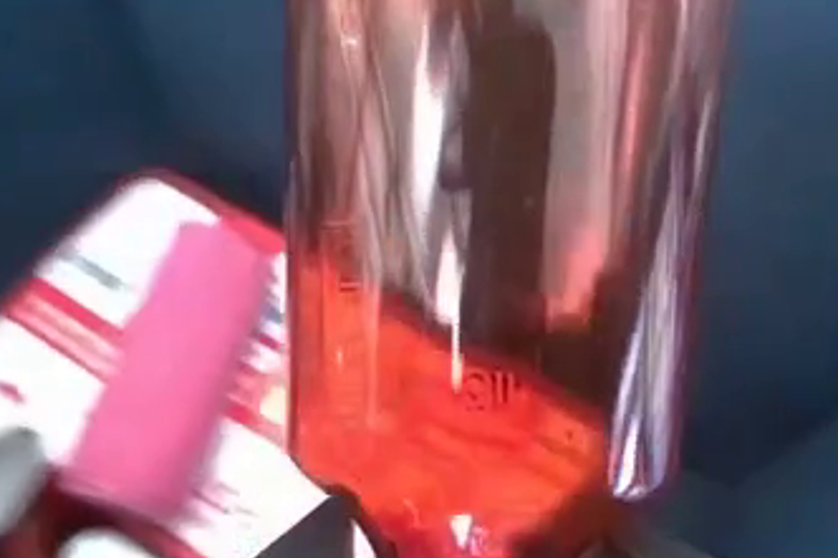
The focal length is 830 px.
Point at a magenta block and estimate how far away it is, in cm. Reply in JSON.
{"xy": [167, 344], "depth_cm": 30.2}
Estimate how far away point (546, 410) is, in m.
0.086
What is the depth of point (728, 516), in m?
0.356
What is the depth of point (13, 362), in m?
0.326
